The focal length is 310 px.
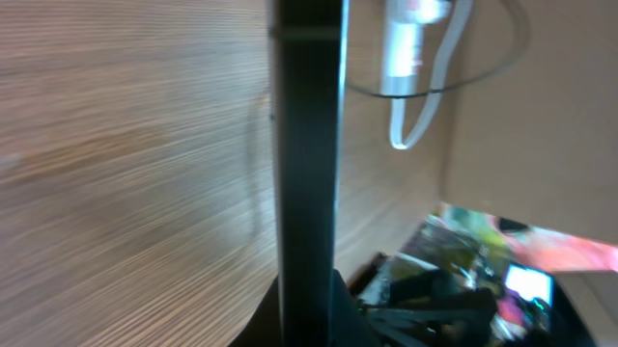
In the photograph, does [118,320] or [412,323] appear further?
[118,320]

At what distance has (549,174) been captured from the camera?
2.351ft

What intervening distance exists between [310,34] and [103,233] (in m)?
0.225

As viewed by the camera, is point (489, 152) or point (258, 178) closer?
point (258, 178)

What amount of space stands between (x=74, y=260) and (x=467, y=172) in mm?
857

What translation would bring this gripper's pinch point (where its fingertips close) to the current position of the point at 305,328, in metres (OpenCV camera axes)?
(0.000, -0.003, -0.034)

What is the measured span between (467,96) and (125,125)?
78.1cm

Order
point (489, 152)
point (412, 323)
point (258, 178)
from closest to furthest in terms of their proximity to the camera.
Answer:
point (412, 323)
point (258, 178)
point (489, 152)

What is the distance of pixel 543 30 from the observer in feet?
2.096

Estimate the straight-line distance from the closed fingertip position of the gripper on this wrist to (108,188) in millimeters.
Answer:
173

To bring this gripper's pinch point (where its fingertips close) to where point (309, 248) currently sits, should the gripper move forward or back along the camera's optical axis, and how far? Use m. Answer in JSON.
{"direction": "back", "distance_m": 0.040}

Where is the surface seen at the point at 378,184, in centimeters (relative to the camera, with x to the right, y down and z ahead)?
(11.6, 1.7, 53.4)

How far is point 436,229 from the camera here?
2.402m

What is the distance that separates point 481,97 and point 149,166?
0.771 meters

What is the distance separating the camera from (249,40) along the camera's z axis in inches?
10.33

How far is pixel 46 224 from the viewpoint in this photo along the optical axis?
18.3 cm

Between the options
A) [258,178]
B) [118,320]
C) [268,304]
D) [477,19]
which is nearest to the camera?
[268,304]

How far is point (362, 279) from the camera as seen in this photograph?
1.875 feet

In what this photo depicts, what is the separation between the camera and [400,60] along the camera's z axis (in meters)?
0.443

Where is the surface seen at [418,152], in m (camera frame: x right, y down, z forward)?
(0.227, -0.045, 0.651)

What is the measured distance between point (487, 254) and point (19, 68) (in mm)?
2564

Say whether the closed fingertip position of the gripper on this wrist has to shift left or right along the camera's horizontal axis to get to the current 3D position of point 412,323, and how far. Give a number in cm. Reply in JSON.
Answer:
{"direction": "right", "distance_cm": 7.1}

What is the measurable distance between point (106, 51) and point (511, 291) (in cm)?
262.4

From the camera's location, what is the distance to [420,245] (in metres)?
2.372

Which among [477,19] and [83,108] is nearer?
[83,108]

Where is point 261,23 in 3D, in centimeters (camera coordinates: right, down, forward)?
(-4.2, -13.0, 26.7)

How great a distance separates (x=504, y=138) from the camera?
29.55 inches
